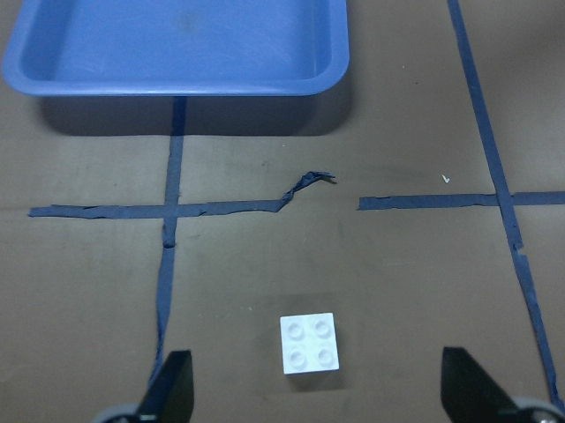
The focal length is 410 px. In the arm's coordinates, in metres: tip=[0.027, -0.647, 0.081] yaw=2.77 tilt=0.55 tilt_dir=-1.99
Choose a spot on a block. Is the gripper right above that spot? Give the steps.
Block: at (306, 334)
Where the gripper would land: (305, 375)
Error right in the picture ≈ 0.001 m
Error up in the picture ≈ 0.021 m
Picture right, in the arm's axes = (cos(yaw), sin(yaw)) = (cos(2.77), sin(2.77)) = (-0.932, 0.363)
Picture up, in the arm's axes = (-sin(yaw), cos(yaw)) = (-0.363, -0.932)
Move = error right · picture right + error up · picture up = 0.001 · (-0.932, 0.363) + 0.021 · (-0.363, -0.932) = (-0.009, -0.019) m
New position = tip + move = (0.027, -0.647) + (-0.009, -0.019) = (0.018, -0.666) m
Distance to move = √((-0.009)² + (-0.019)²) = 0.021 m
Lined up (within 0.02 m)? 0.021 ≥ 0.02, so no
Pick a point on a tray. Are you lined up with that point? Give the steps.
Tray: at (71, 48)
Where the gripper would land: (305, 375)
Error right in the picture ≈ -0.186 m
Error up in the picture ≈ 0.259 m
Picture right, in the arm's axes = (cos(yaw), sin(yaw)) = (cos(2.77), sin(2.77)) = (-0.932, 0.363)
Picture up, in the arm's axes = (-sin(yaw), cos(yaw)) = (-0.363, -0.932)
Move = error right · picture right + error up · picture up = -0.186 · (-0.932, 0.363) + 0.259 · (-0.363, -0.932) = (0.079, -0.309) m
New position = tip + move = (0.027, -0.647) + (0.079, -0.309) = (0.106, -0.956) m
Distance to move = √(0.079² + (-0.309)²) = 0.319 m
Lined up (within 0.02 m)? 0.319 ≥ 0.02, so no
